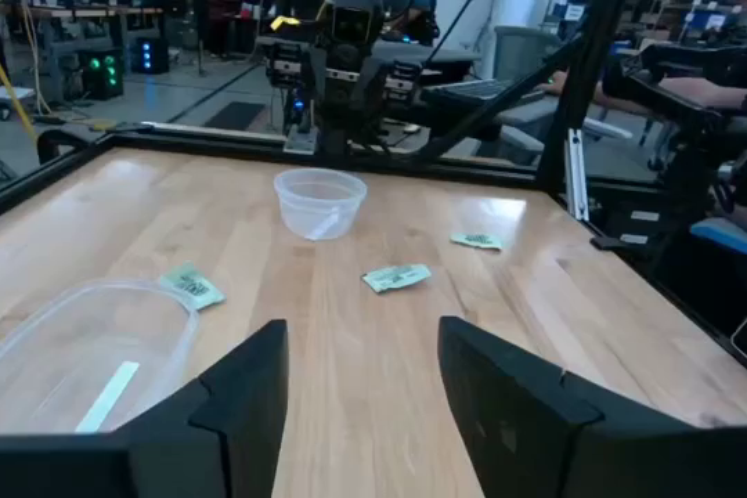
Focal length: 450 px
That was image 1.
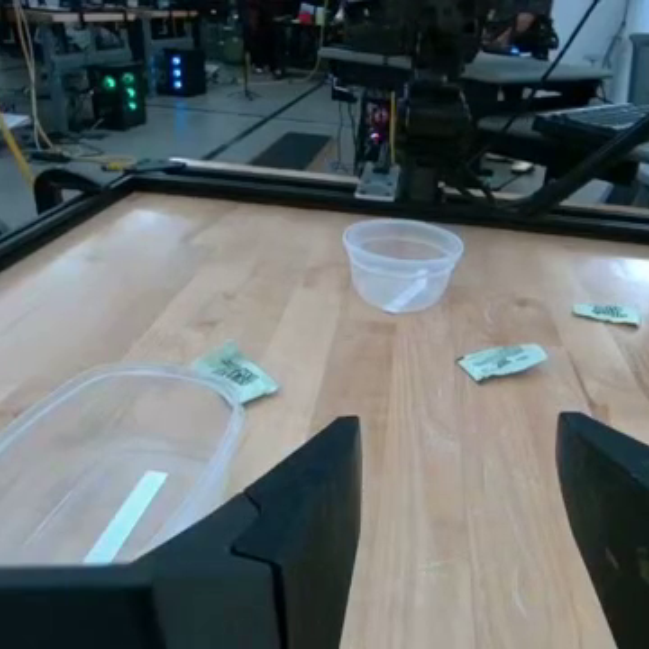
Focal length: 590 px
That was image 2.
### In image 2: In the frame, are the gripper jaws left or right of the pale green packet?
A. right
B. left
B

